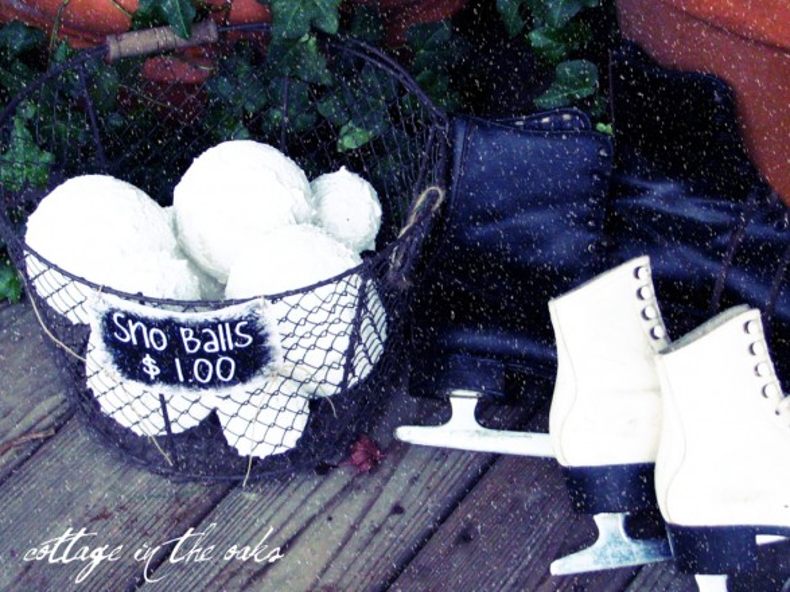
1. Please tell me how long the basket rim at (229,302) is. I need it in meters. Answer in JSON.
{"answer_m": 0.29}
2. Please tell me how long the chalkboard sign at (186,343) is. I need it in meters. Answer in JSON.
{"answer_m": 0.14}
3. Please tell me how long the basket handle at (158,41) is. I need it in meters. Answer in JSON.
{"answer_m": 0.09}
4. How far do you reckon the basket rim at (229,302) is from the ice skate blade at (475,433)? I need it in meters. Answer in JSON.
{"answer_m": 0.28}
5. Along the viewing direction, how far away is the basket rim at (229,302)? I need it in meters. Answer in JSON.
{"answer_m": 1.11}
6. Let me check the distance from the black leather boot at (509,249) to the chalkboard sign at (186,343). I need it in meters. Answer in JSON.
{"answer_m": 0.31}
